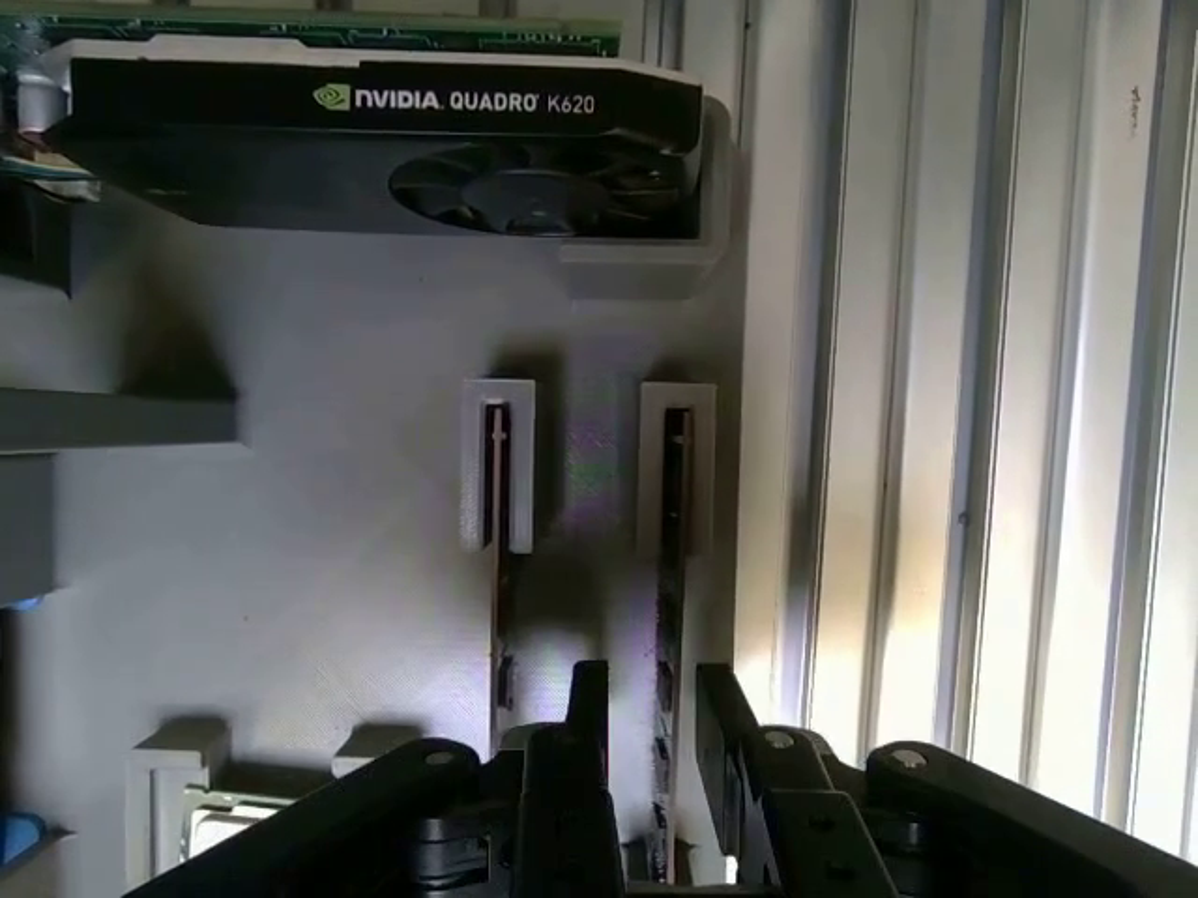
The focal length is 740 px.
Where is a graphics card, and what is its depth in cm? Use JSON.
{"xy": [251, 131], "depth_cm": 9.6}
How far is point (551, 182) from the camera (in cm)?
11.3
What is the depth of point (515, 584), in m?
0.17
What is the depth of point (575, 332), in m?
0.17
